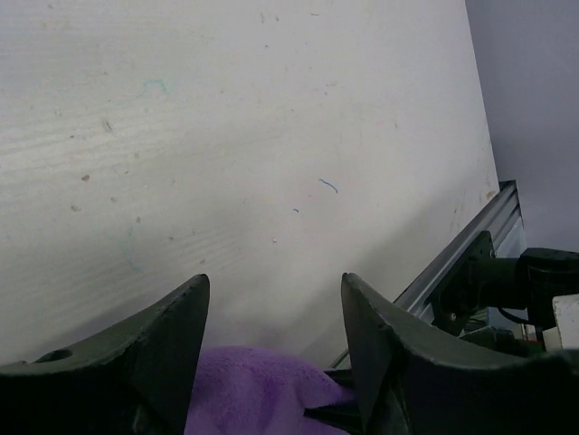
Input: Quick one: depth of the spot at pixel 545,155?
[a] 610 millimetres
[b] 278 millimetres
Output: [a]
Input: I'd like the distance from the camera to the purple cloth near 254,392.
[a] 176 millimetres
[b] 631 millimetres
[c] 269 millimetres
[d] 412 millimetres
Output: [a]
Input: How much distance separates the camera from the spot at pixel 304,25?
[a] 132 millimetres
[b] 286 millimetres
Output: [b]
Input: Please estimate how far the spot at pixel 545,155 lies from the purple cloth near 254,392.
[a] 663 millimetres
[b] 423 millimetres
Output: [a]
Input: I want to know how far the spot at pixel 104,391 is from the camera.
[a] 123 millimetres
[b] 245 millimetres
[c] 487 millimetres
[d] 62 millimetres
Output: [d]
